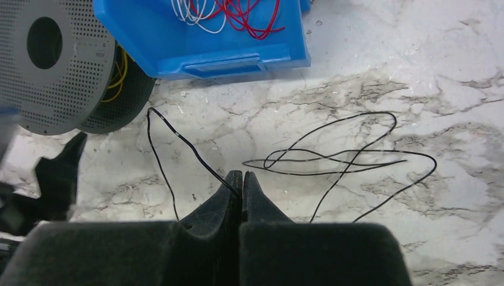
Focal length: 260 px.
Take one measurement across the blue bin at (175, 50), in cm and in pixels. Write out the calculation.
Actual size ≈ 15.3 cm
Opposite edges: (116, 39), (304, 39)
Size in pixels = 304 − 116 = 188 px
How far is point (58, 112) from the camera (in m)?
0.276
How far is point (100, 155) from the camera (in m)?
0.347
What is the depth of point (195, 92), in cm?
29.7
